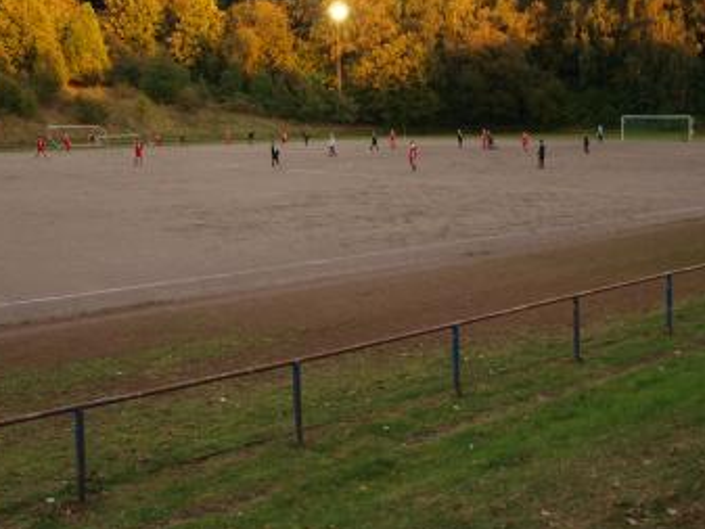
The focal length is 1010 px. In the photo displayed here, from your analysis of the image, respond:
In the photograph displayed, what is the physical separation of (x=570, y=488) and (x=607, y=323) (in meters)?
8.52

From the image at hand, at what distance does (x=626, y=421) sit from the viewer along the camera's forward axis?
1036 cm

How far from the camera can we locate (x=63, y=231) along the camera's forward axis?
29.1 m

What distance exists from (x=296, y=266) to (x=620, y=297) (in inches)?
298

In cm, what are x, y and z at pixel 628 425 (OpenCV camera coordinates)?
(272, 158, 1019)

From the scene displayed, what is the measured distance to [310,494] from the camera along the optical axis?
938cm

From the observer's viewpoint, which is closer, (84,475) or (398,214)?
(84,475)

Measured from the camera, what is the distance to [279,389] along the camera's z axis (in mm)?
13257

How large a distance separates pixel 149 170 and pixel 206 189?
13424 millimetres

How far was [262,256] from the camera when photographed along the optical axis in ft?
80.2

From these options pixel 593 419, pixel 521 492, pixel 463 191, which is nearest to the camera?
pixel 521 492

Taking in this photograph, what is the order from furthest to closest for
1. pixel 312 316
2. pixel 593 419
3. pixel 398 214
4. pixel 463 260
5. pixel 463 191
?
pixel 463 191 → pixel 398 214 → pixel 463 260 → pixel 312 316 → pixel 593 419

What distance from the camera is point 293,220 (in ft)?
102

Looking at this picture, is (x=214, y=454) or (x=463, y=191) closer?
(x=214, y=454)

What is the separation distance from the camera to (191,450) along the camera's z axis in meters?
10.9

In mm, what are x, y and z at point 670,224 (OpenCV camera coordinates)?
(9083, -1150, 29087)

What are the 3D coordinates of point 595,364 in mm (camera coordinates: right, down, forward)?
(3284, 1350, 13902)

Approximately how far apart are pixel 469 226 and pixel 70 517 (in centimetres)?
2130

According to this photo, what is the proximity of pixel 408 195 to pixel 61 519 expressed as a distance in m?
30.6

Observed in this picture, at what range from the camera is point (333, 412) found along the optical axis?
12.2 metres

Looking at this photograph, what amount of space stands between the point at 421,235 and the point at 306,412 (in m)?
16.0

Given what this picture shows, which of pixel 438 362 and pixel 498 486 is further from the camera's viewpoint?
pixel 438 362

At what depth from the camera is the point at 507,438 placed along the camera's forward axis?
10.5 meters
